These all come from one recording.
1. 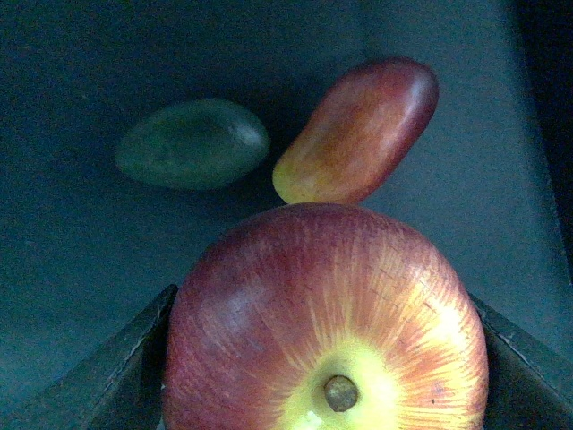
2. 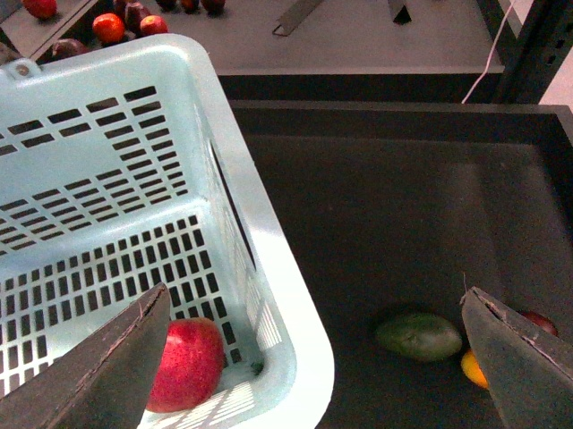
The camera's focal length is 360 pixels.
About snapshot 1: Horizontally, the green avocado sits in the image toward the left.
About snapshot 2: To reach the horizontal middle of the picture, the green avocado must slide left.
